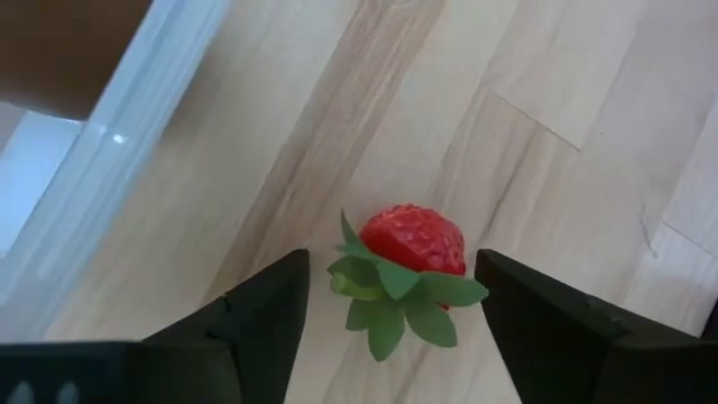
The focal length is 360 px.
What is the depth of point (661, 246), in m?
0.141
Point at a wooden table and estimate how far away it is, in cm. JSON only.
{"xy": [561, 134], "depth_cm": 12.8}
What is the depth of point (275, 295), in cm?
7.7
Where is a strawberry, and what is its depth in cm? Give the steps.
Position in the image: (401, 257)
Opposite edges: (393, 207), (418, 336)
Span in the image = sqrt((418 - 393)**2 + (336 - 207)**2) = 131 px
Actual span ~ 3.5 cm
Depth = focal length * actual span / span in the image = 360 * 3.5 / 131 = 9.6 cm
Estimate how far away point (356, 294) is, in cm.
9.2
